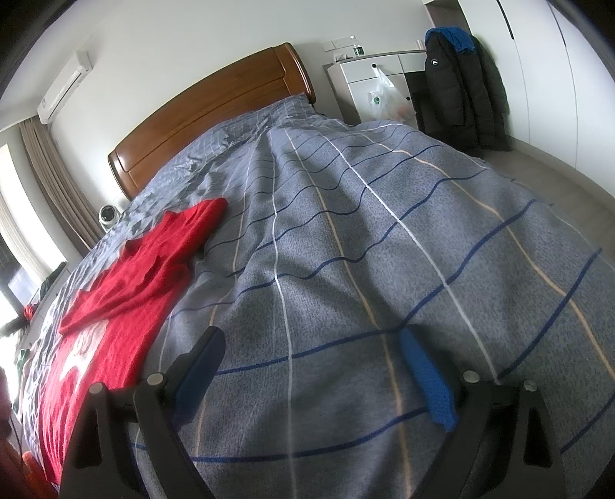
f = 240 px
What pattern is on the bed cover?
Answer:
Checks made of thin crossing lines
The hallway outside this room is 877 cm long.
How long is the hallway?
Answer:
877 cm
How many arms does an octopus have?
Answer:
Eight
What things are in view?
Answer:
Bed, headboard, red cloth, dark coat, plastic bag, white cabinets, curtain, air conditioner
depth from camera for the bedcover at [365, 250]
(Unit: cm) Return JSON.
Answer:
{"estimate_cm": 14.0}
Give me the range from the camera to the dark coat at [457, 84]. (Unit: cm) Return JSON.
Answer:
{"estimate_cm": 87.7}
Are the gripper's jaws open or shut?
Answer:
Open
